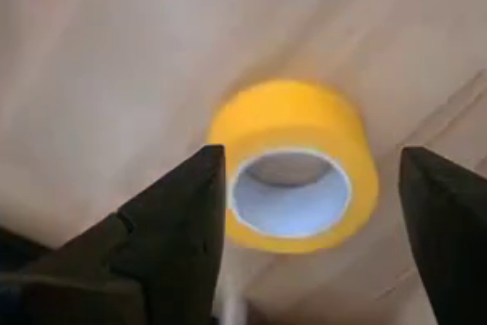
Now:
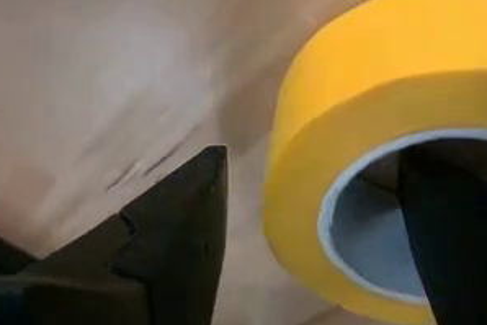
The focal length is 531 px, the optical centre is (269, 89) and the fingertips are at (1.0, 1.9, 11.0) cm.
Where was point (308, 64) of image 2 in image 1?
[223, 119]
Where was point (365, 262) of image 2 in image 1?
[259, 218]
